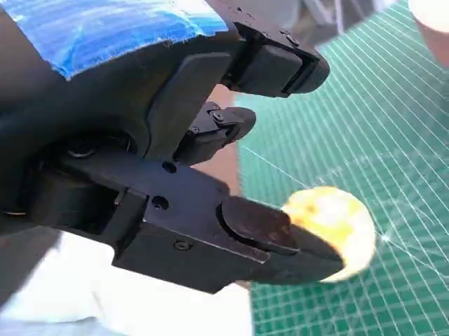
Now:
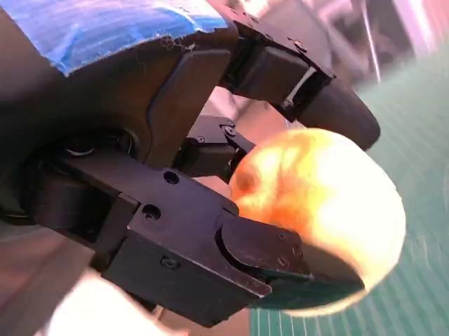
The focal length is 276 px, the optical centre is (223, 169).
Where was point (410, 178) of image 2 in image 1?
[360, 118]
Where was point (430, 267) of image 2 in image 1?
[366, 172]
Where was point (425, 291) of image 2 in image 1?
[361, 185]
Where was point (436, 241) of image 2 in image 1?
[372, 157]
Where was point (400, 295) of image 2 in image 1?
[347, 189]
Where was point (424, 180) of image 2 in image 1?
[369, 119]
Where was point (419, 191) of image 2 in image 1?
[365, 126]
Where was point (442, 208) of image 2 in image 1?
[378, 137]
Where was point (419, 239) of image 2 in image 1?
[362, 156]
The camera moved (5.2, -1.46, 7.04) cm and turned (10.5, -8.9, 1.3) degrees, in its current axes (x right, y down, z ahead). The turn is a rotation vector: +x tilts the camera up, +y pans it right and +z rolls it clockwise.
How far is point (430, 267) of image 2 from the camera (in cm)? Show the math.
Same point in image 1: (366, 172)
Lens distortion: small
Corrected for the turn = (366, 172) rotated by (-10.5, 8.9, -1.3) degrees = (430, 222)
Disparity in y = 222 - 267 = -45 px
Pixels from centre = 222 - 169 = 53 px
Depth = (focal length * move down - pixels from centre * move ahead) / disparity = (276 * (-1.46) - 53 * 7.04) / (-45) = (-402.96 - 373.12) / (-45) = -776.08 / (-45) = 17.2 cm
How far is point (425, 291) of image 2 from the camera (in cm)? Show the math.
Same point in image 1: (361, 185)
Lens distortion: small
Corrected for the turn = (361, 185) rotated by (-10.5, 8.9, -1.3) degrees = (426, 237)
Disparity in y = 237 - 291 = -54 px
Pixels from centre = 237 - 169 = 68 px
Depth = (focal length * move down - pixels from centre * move ahead) / disparity = (276 * (-1.46) - 68 * 7.04) / (-54) = (-402.96 - 478.72) / (-54) = -881.68 / (-54) = 16.3 cm
